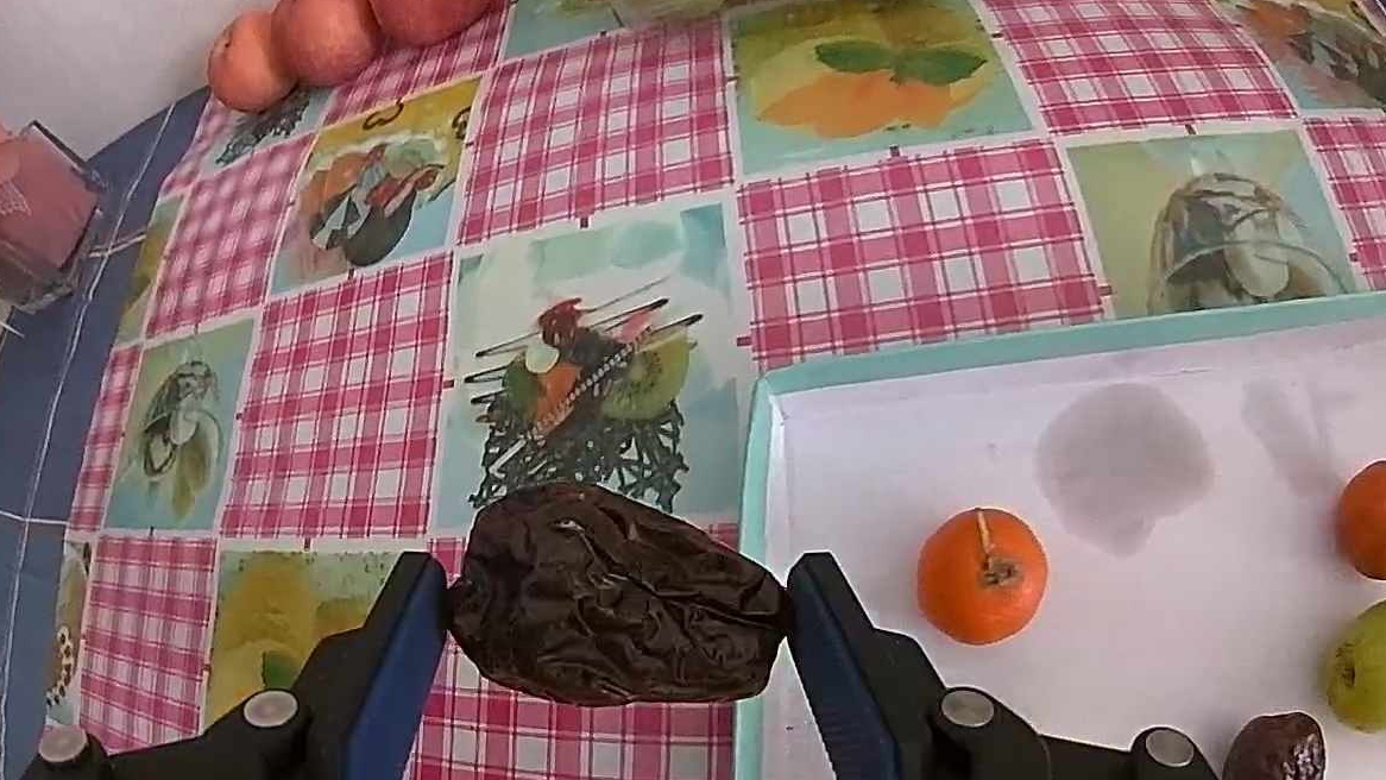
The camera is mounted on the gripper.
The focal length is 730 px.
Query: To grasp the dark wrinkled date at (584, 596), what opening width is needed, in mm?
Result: 33
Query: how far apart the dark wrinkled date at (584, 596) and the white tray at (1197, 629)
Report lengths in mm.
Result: 182
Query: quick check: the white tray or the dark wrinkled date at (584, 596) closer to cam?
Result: dark wrinkled date
